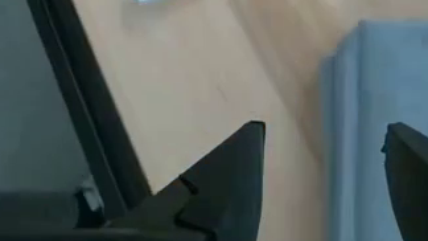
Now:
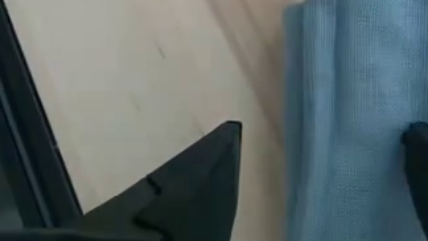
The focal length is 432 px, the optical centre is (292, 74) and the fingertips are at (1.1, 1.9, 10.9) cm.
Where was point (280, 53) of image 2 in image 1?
[317, 91]
